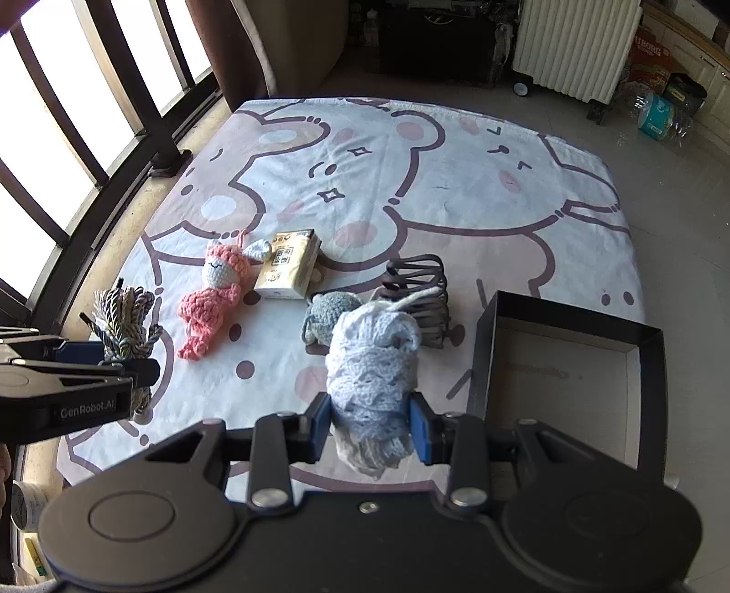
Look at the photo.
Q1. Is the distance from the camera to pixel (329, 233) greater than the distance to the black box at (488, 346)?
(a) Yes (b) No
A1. (a) Yes

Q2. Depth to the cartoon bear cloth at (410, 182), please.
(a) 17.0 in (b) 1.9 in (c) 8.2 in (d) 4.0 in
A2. (a) 17.0 in

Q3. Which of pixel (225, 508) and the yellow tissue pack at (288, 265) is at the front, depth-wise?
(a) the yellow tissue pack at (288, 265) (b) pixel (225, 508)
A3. (b) pixel (225, 508)

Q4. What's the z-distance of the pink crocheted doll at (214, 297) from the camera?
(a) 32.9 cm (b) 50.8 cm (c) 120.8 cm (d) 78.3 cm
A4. (a) 32.9 cm

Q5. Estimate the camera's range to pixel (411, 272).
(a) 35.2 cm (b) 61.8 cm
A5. (a) 35.2 cm

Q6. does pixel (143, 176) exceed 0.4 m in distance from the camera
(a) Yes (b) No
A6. (a) Yes

